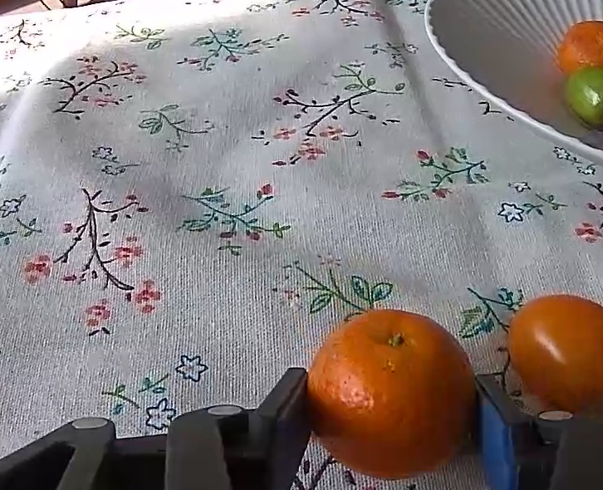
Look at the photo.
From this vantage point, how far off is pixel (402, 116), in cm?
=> Pixel (402, 116) appears at a camera distance of 26.9 cm.
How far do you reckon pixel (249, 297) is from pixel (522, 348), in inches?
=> Straight-line distance, pixel (249, 297) to pixel (522, 348): 3.4 in.
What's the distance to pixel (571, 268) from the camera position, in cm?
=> Relative to the camera, pixel (571, 268) sits at a depth of 20.0 cm.
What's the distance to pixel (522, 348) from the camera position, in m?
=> From the lens, pixel (522, 348) is about 0.165 m away.
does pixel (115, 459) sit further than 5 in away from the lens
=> no
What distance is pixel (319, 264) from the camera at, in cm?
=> The camera is separated from pixel (319, 264) by 20.6 cm.
